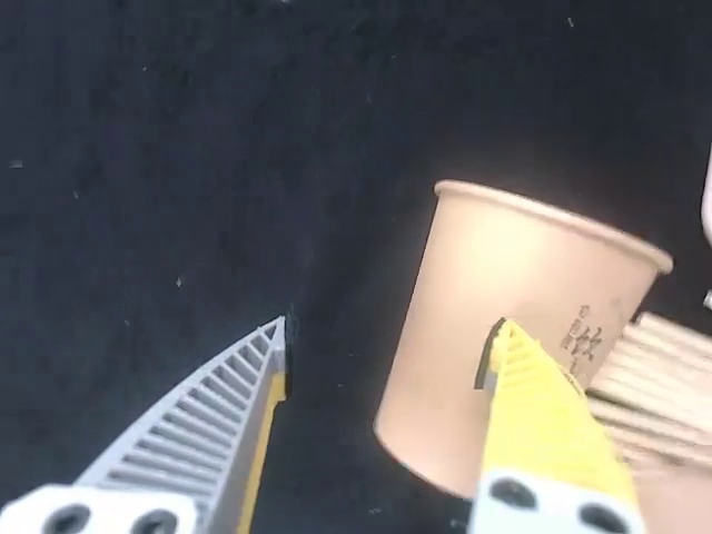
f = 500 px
[request] distance the spot at pixel (188, 270) and the spot at pixel (29, 48)
Answer in cm. Roughly is fine. Leave out the unit.
[reply] 12
[request] What's the z-distance of the spot at pixel (471, 261) from the camera? Answer in cm. Roughly is fine. Leave out the unit.
[reply] 15
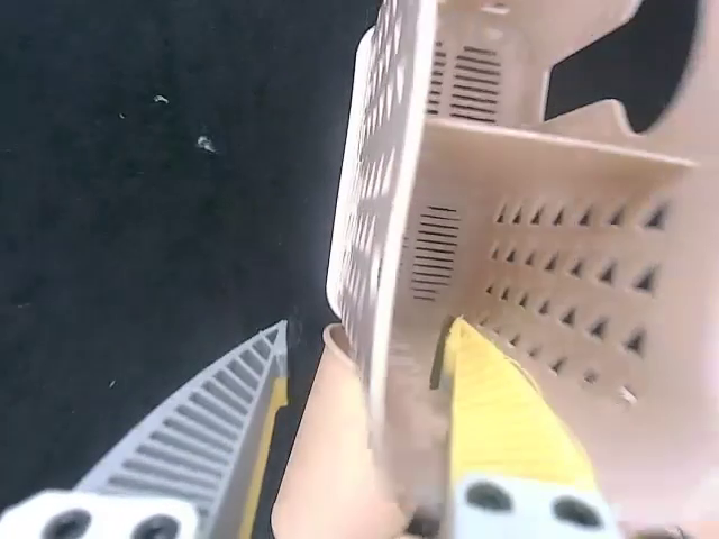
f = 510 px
[request] distance the spot at pixel (271, 321) and the spot at pixel (178, 230)
Answer in cm. Roughly is fine. Leave out the unit.
[reply] 6
[request] What's the z-distance of the spot at pixel (196, 116) from the camera? Answer in cm. Roughly is fine. Leave out the unit.
[reply] 24
